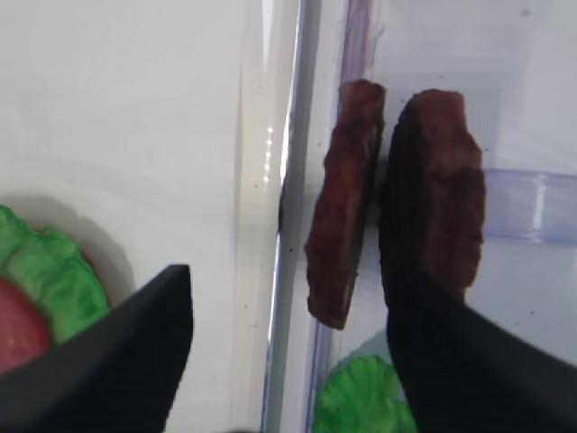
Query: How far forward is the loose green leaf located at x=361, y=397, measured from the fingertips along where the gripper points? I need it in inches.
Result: 2.4 inches.
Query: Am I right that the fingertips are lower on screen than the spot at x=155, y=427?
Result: No.
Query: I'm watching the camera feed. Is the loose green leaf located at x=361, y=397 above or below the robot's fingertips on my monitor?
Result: Below.
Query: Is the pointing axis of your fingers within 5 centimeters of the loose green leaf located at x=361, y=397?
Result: No.
